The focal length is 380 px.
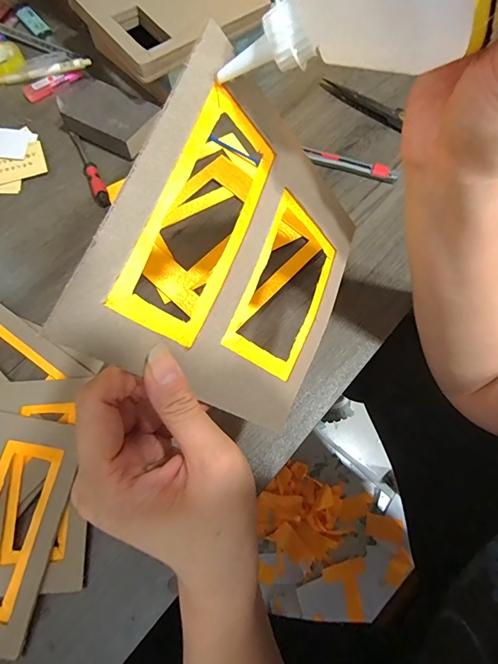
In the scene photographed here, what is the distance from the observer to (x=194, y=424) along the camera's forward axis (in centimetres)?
17.5

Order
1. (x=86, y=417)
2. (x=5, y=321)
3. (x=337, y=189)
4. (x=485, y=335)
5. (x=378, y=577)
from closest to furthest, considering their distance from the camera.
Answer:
(x=86, y=417) < (x=485, y=335) < (x=5, y=321) < (x=337, y=189) < (x=378, y=577)

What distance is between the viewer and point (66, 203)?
1.424 ft

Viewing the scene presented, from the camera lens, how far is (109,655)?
0.280 metres

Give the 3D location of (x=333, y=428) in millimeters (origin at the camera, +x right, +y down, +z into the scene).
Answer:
(230, 263, 1032)

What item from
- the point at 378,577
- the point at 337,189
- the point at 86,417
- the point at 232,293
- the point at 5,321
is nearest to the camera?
the point at 86,417

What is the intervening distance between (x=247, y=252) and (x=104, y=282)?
84mm

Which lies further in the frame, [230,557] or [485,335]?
[485,335]

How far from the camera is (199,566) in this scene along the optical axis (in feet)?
0.563

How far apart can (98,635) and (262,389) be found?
23.1cm

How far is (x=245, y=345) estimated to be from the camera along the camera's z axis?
0.730 feet

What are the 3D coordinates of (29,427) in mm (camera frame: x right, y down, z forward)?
(-192, 83, 332)

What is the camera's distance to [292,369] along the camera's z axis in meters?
0.257

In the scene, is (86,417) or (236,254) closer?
(86,417)

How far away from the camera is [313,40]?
0.162 meters

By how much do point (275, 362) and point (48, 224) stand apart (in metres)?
0.332

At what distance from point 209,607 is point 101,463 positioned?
9.6 cm

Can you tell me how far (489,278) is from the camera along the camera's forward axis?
26.4 cm

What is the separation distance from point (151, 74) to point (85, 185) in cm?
14.0

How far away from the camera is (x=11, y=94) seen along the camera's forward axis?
1.617 feet

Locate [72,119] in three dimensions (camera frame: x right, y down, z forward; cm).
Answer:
(-20.5, -24.7, 44.1)

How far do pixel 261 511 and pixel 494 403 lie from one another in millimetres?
765

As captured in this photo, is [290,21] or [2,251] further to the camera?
[2,251]
